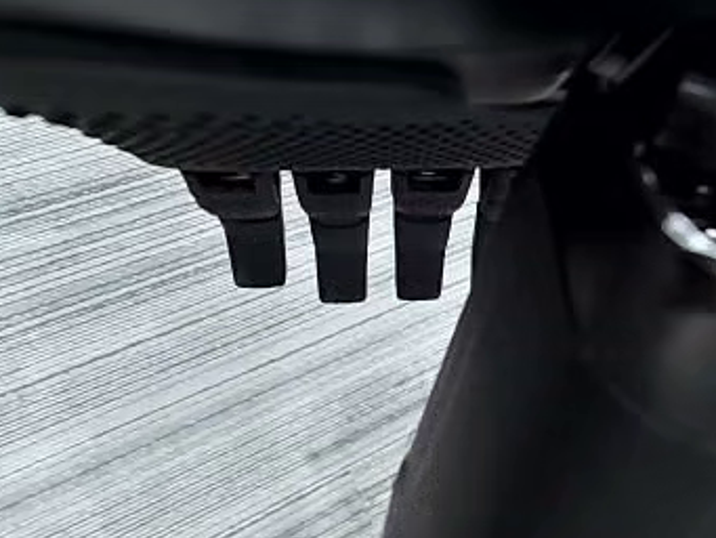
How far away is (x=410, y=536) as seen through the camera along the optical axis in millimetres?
93

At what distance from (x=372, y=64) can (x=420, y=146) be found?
0.023m

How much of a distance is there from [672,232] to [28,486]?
639mm

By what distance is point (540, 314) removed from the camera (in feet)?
0.205

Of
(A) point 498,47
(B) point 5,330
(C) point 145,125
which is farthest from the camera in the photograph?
(B) point 5,330

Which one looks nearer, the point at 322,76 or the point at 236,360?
the point at 322,76

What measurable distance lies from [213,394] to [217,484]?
8.1 centimetres

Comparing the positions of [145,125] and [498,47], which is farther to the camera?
[145,125]

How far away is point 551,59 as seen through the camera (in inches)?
2.37

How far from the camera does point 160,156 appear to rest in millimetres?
103

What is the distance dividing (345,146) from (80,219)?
61.9 cm

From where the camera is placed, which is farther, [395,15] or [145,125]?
[145,125]

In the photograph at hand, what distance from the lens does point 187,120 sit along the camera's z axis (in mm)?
89

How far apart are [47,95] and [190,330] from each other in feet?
1.869

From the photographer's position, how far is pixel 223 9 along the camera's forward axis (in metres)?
0.070

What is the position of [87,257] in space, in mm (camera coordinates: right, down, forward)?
(-262, -12, 640)

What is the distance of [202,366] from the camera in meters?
0.630

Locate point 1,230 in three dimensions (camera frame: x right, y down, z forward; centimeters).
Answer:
(-33.9, -3.8, 63.3)

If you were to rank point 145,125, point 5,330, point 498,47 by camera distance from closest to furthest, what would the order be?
point 498,47 < point 145,125 < point 5,330

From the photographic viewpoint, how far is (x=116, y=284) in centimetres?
63.8

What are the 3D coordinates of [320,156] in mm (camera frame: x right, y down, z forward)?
(-6, -18, 99)

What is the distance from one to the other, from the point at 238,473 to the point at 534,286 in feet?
1.934

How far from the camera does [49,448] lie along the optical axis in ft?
1.931
